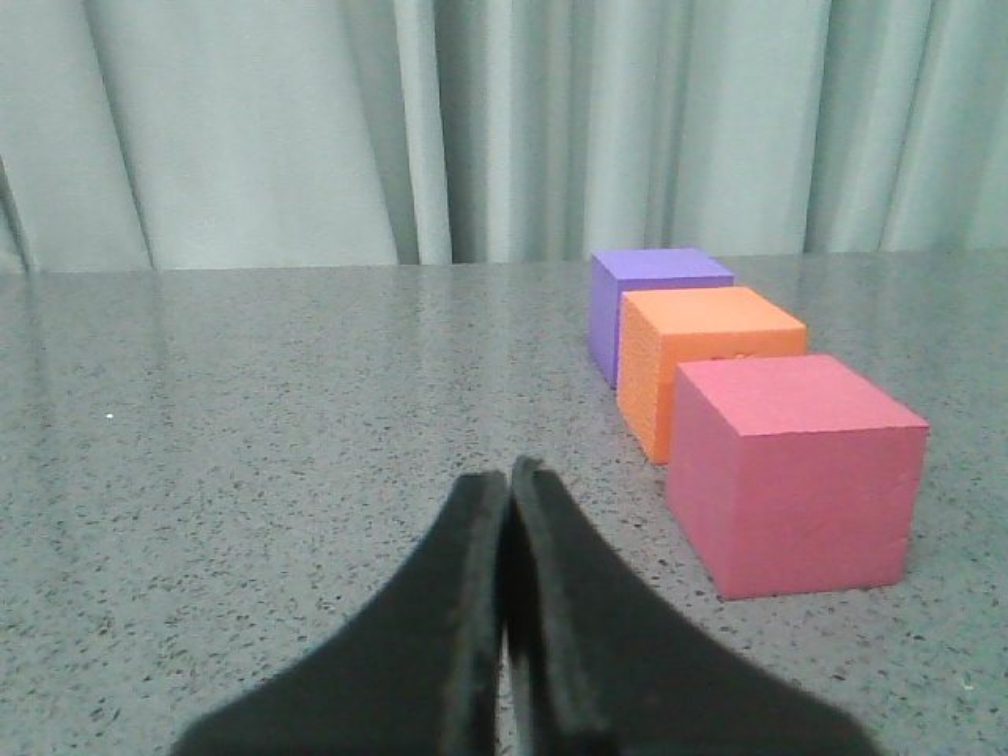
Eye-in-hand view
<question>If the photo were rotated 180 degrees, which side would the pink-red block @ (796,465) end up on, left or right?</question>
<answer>left</answer>
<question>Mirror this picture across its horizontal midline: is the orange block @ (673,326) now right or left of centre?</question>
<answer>right</answer>
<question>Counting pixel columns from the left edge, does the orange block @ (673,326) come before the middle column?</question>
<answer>no</answer>
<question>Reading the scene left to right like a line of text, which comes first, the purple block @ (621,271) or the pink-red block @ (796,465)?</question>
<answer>the purple block</answer>
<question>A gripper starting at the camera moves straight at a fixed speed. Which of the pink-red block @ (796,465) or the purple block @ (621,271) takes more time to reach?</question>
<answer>the purple block</answer>
